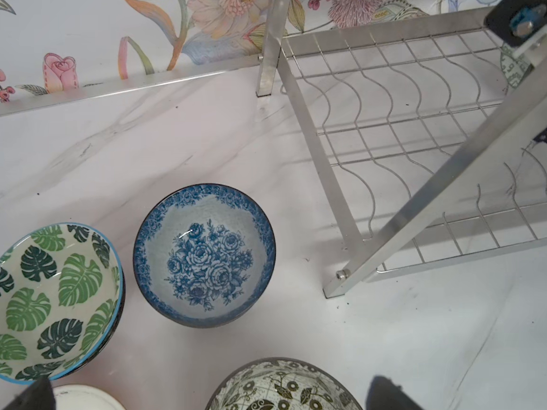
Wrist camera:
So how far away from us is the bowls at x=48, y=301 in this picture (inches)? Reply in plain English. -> The z-distance from the camera to the bowls at x=48, y=301 is 10.0 inches.
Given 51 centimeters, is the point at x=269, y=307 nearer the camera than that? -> Yep
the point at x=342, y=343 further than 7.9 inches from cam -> Yep
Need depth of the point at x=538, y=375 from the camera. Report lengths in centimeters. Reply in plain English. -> Relative to the camera, the point at x=538, y=375 sits at a depth of 33.4 centimeters.
